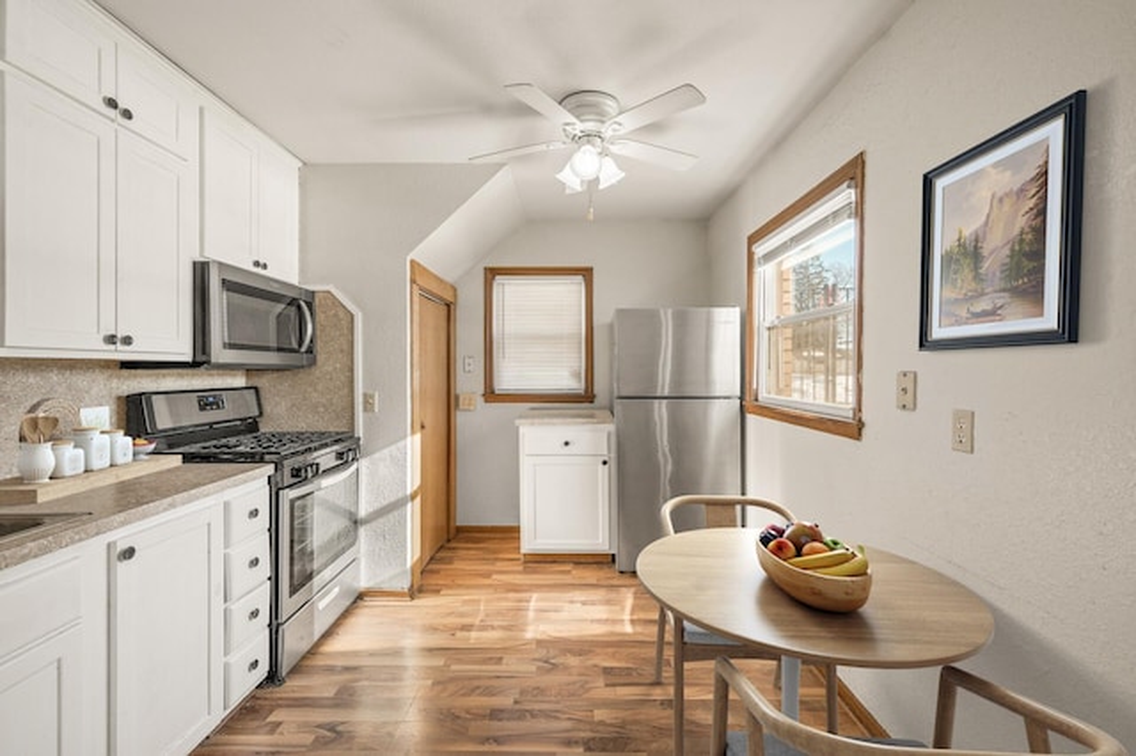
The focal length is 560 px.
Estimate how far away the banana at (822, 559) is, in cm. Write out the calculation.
Edges: (791, 565), (856, 553)
Physical size ≈ 15.2 cm
Size in pixels = √((856 - 791)² + (565 - 553)²) = 66 px
Distance from the camera = focal length · physical size / size in pixels = 560 · 15.2 / 66 = 129.0 cm
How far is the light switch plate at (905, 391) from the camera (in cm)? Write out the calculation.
Edges: (906, 370), (905, 411)
Physical size ≈ 13.0 cm
Size in pixels = √((906 - 905)² + (411 - 370)²) = 41 px
Distance from the camera = focal length · physical size / size in pixels = 560 · 13.0 / 41 = 177.6 cm
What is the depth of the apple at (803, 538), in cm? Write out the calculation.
Edges: (785, 539), (818, 525)
Physical size ≈ 8.8 cm
Size in pixels = √((818 - 785)² + (539 - 525)²) = 36 px
Distance from the camera = focal length · physical size / size in pixels = 560 · 8.8 / 36 = 136.9 cm
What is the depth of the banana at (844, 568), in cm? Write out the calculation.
Edges: (816, 573), (863, 547)
Physical size ≈ 11.8 cm
Size in pixels = √((863 - 816)² + (573 - 547)²) = 54 px
Distance from the camera = focal length · physical size / size in pixels = 560 · 11.8 / 54 = 122.4 cm
